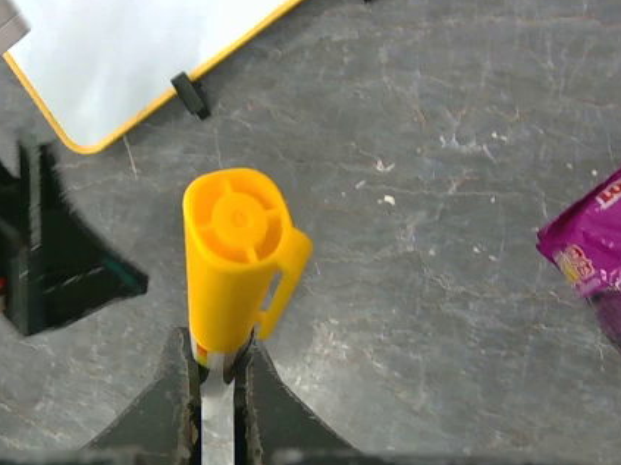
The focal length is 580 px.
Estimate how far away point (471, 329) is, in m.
0.341
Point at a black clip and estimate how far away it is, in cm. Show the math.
Location: (190, 91)
Edge pixels: (179, 75), (206, 117)
Apparent size = sqrt((206 - 179)**2 + (117 - 75)**2) = 50 px
Real size ~ 3.8 cm
Depth = focal length * real size / apparent size = 580 * 3.8 / 50 = 44.1 cm
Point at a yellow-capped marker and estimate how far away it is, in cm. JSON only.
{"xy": [241, 238], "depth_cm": 7.7}
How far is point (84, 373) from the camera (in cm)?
46.1
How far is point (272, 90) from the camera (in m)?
0.438
